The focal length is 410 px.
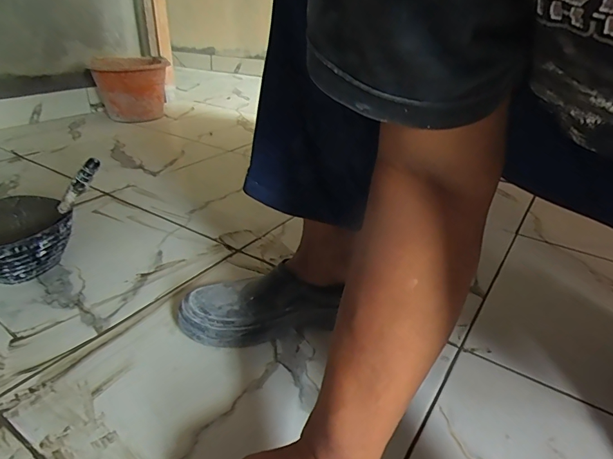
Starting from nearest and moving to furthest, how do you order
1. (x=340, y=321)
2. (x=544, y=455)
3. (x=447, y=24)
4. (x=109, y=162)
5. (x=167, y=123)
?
(x=447, y=24)
(x=340, y=321)
(x=544, y=455)
(x=109, y=162)
(x=167, y=123)

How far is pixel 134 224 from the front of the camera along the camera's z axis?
2.732 ft

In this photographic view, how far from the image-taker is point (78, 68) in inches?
61.80

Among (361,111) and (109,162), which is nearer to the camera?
(361,111)

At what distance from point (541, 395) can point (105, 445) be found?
1.606ft

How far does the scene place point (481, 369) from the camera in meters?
0.517

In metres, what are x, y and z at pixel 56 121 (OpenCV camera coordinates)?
(-0.984, -0.425, 1.618)

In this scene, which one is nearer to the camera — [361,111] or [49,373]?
[361,111]

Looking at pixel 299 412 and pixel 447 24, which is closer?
pixel 447 24

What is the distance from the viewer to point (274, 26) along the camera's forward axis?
405 millimetres

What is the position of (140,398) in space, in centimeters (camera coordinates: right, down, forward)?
(-18.9, 19.3, 46.9)

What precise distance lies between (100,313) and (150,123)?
3.613 feet

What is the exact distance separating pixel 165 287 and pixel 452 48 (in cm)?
56.4

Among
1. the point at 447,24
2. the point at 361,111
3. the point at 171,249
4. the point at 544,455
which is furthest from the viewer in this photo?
the point at 171,249

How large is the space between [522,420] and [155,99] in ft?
4.915

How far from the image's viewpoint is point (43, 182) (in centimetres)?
110.9

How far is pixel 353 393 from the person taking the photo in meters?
0.288

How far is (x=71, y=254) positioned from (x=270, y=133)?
46.2cm

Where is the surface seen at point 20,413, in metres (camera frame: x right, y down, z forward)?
(-0.312, 0.200, 0.447)

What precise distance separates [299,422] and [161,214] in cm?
57.2

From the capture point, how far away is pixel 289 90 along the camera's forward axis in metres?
0.434

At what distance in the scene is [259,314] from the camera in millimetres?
525

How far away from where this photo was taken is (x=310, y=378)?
497 mm
